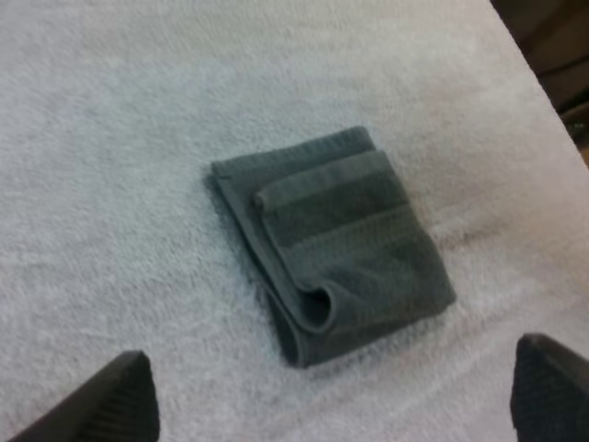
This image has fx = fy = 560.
Taking depth into account, what's the distance between the spot at pixel column 557, row 192 and the spot at pixel column 456, row 293? Reply in plain English.
Answer:
distance from the spot at pixel column 557, row 192 to the spot at pixel column 456, row 293 is roughly 0.19 m
What's the camera depth reading for the spot at pixel column 126, row 225? Reply in plain English.
Answer:
By my estimate, the spot at pixel column 126, row 225 is 0.33 m from the camera.
how far the spot at pixel column 126, row 225 from the spot at pixel column 27, row 298
Reply in plain English.
Answer:
The direct distance between the spot at pixel column 126, row 225 and the spot at pixel column 27, row 298 works out to 0.07 m.
What is the distance between the camera and the spot at pixel column 456, row 293? Reply in plain English.
Answer:
From the viewpoint of this photo, the spot at pixel column 456, row 293 is 0.43 m away.
From the camera's viewpoint, is the spot at pixel column 219, row 130 closer in than the spot at pixel column 557, row 192? Write 1 for yes and 0 for no.
Answer:
1
How far is it from the spot at pixel column 289, row 357 over to the spot at pixel column 476, row 157? Reply in plain English.
Answer:
Taking depth into account, the spot at pixel column 289, row 357 and the spot at pixel column 476, row 157 are 0.28 m apart.
